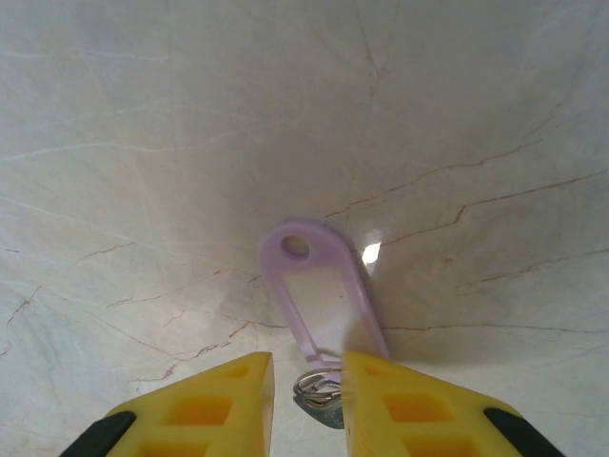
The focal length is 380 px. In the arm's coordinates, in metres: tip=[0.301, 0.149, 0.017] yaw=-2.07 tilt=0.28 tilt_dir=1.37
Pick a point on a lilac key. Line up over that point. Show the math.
Lilac key: at (319, 286)
Going straight down, the gripper lands at: (312, 349)
Error right in the picture ≈ 0.002 m
Error up in the picture ≈ 0.023 m
Picture right, in the arm's axes = (cos(yaw), sin(yaw)) = (cos(-2.07), sin(-2.07)) = (-0.479, -0.878)
Picture up, in the arm's axes = (-sin(yaw), cos(yaw)) = (0.878, -0.479)
Move = error right * picture right + error up * picture up = 0.002 * (-0.479, -0.878) + 0.023 * (0.878, -0.479) = (0.019, -0.013) m
Target = tip + move = (0.301, 0.149) + (0.019, -0.013) = (0.320, 0.136) m
Length of the move = sqrt(0.019^2 + (-0.013)^2) = 0.023 m
Lined up already (within 0.02 m)? 0.023 >= 0.02, so no
